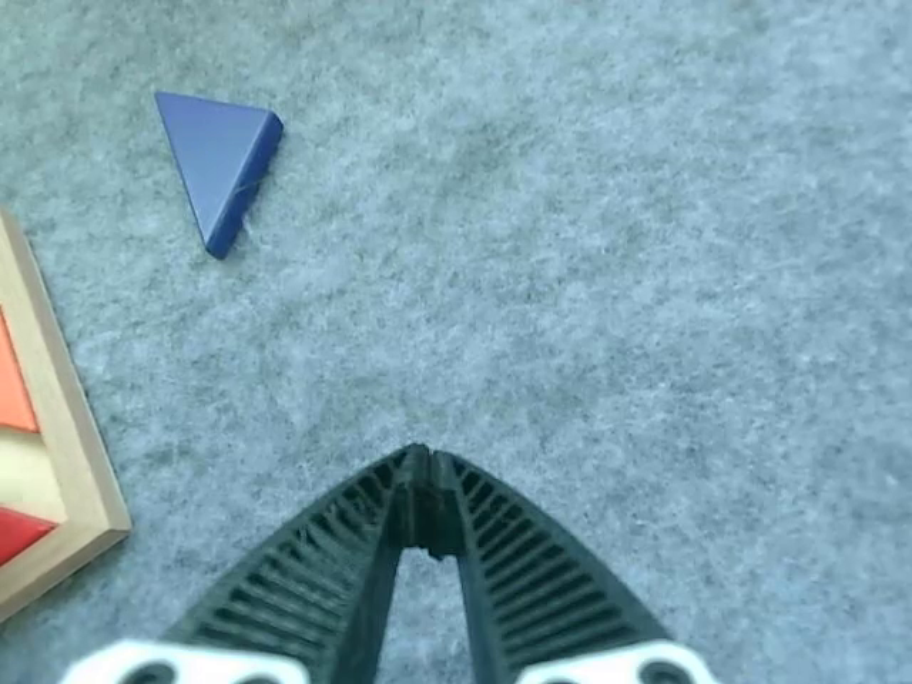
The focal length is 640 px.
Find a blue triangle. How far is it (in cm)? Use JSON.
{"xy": [215, 158], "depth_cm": 19.1}
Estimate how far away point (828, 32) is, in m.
0.17
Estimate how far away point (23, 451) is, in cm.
18.1
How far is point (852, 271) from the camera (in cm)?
14.8
